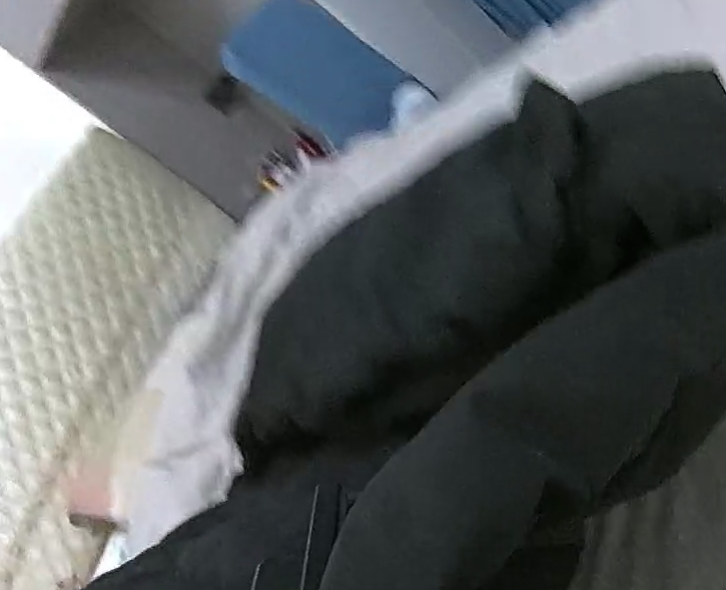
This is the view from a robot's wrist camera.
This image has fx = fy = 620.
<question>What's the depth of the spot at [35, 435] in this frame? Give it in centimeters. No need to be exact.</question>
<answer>110cm</answer>
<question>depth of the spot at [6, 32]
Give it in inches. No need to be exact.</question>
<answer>52in</answer>
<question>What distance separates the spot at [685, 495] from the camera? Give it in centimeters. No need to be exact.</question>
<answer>24cm</answer>
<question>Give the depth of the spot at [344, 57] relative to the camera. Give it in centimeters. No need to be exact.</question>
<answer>142cm</answer>
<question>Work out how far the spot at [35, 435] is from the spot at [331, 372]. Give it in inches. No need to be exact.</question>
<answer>37in</answer>
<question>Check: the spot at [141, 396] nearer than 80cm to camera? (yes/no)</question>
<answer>no</answer>
